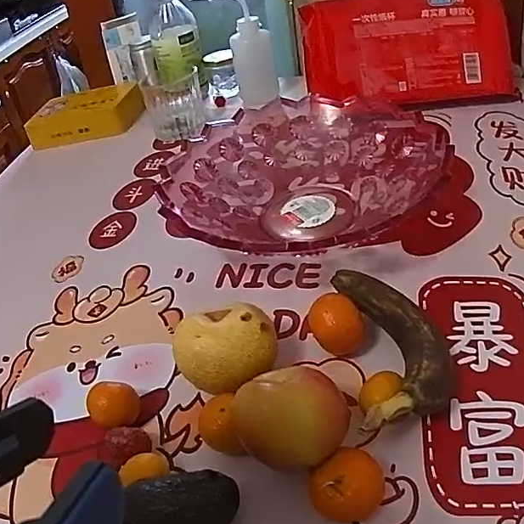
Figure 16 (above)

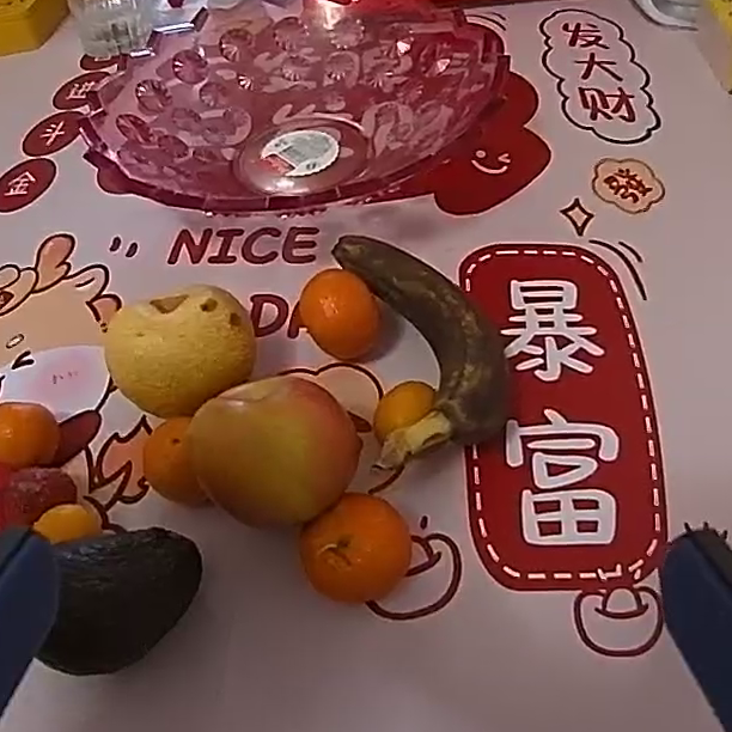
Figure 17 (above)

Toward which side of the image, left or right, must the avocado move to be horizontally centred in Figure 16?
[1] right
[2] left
1
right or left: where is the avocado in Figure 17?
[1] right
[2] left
2
